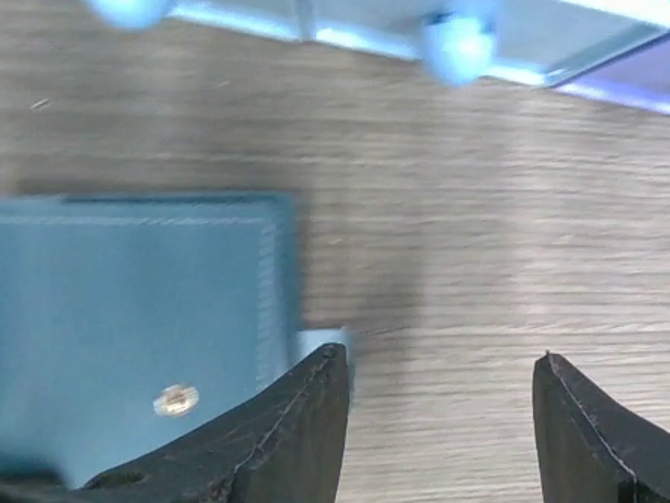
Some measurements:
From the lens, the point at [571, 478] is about 10.0 cm away.
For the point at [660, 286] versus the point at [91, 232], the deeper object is the point at [660, 286].
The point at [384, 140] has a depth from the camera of 19.8 cm.
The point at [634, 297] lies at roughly 20.4 cm from the camera.
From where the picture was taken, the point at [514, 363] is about 20.5 cm away.
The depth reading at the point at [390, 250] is 20.1 cm.
